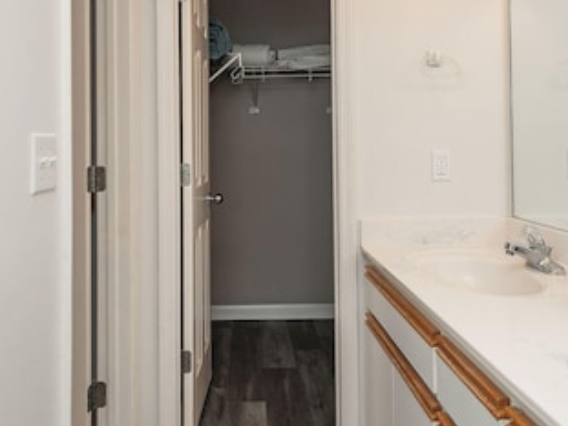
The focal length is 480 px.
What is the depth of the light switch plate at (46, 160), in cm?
96.0
